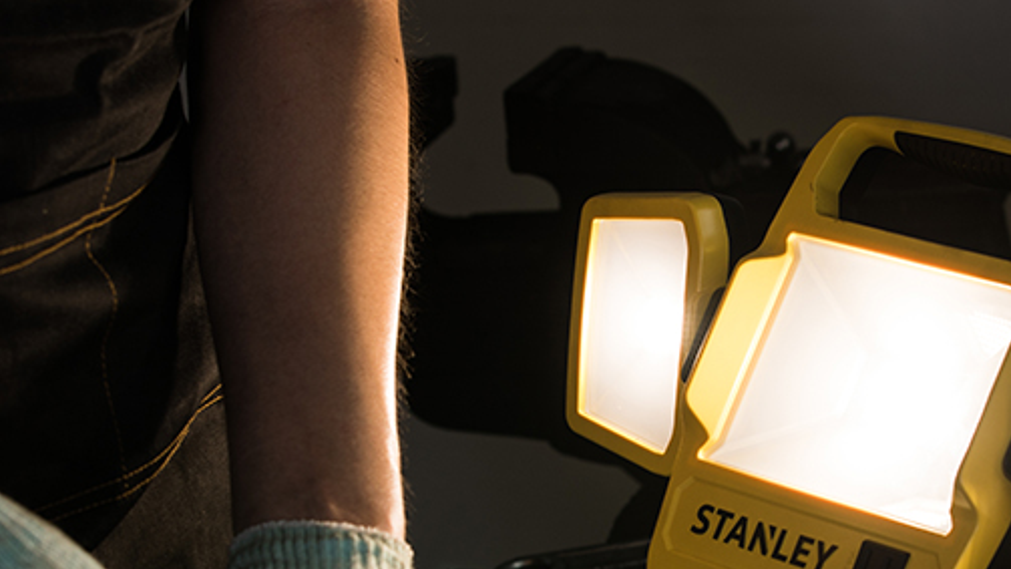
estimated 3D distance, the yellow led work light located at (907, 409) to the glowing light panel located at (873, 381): 2.6 cm
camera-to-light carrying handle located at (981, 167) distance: 82.5 cm
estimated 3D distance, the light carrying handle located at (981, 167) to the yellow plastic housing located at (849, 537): 18.8 cm
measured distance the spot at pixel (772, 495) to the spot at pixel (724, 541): 3.3 cm
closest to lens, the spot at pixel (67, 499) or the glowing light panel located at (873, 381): the spot at pixel (67, 499)
